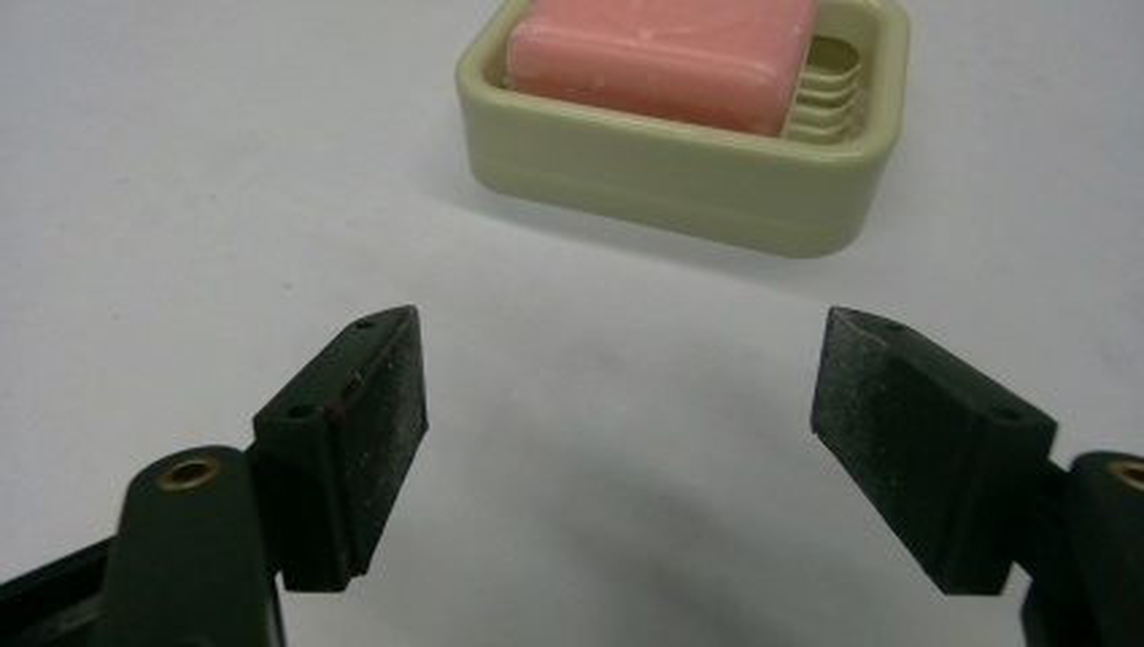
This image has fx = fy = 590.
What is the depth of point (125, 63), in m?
0.241
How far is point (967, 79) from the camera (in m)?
0.204
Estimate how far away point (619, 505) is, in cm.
13.1
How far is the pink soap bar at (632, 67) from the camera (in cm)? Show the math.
Actual span ≈ 7.6 cm
Edges: (508, 67), (799, 67)
Apparent span = 799 − 508 = 291 px
Depth = focal length × actual span ÷ apparent span = 590 × 7.6 ÷ 291 = 15.4 cm
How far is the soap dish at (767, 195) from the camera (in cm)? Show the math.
Actual span ≈ 11.6 cm
Edges: (465, 128), (899, 128)
Apparent span = 899 − 465 = 434 px
Depth = focal length × actual span ÷ apparent span = 590 × 11.6 ÷ 434 = 15.8 cm
